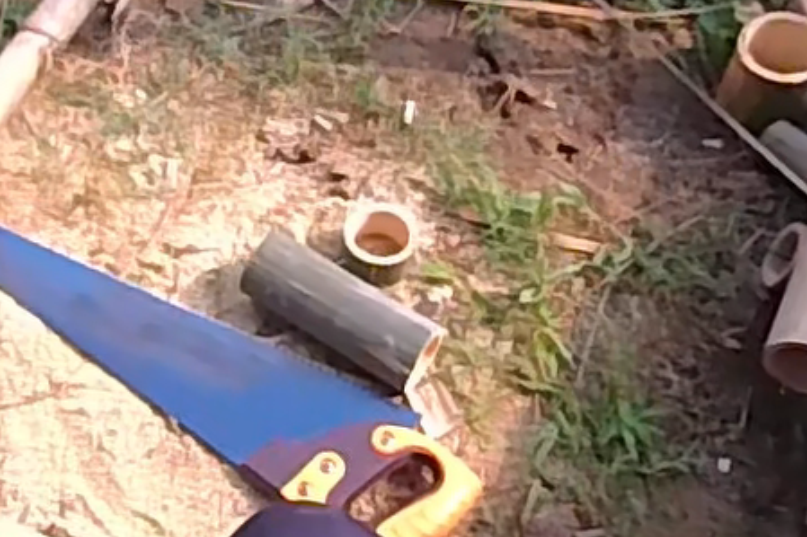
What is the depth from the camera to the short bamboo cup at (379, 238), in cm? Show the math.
Edge pixels: (379, 201), (379, 286)
True size across the view ≈ 7.6 cm
Size in the image = 286 - 201 = 85 px
Focal length ≈ 1120 px
Distance from the camera = focal length × true size / size in the image = 1120 × 7.6 / 85 = 100.1 cm
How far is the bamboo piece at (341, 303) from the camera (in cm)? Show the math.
Edge pixels: (249, 258), (427, 368)
True size across the view ≈ 17.4 cm
Size in the image = √((427 - 249)² + (368 - 258)²) = 209 px
Distance from the camera = focal length × true size / size in the image = 1120 × 17.4 / 209 = 93.2 cm
